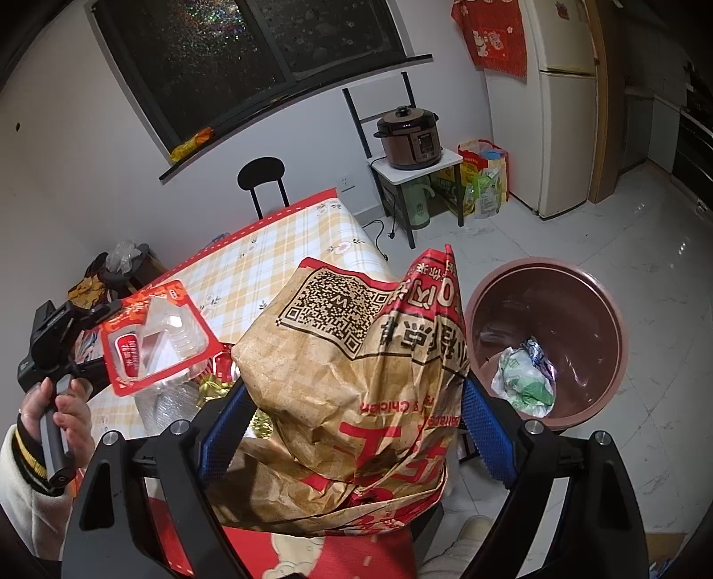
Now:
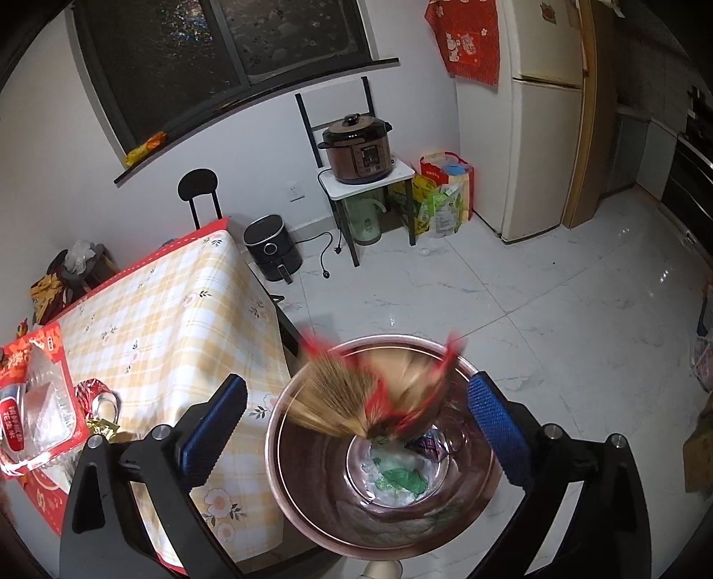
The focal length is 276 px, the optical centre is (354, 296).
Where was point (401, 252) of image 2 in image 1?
[452, 233]
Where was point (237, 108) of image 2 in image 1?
[287, 102]
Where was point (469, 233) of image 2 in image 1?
[509, 212]
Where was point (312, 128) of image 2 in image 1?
[361, 120]
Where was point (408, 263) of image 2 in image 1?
[460, 242]
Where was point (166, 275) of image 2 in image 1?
[280, 240]
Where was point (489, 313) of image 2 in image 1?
hidden
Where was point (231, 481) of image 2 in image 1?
hidden
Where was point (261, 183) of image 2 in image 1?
[313, 174]
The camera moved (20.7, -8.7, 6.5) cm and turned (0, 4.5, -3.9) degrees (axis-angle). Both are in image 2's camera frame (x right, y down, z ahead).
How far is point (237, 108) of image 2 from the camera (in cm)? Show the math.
Same point in image 1: (287, 102)
Lens distortion: too large to triangulate
Depth ≈ 98.6 cm
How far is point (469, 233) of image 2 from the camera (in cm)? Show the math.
Same point in image 1: (509, 212)
Lens distortion: too large to triangulate
Depth ≈ 139.3 cm
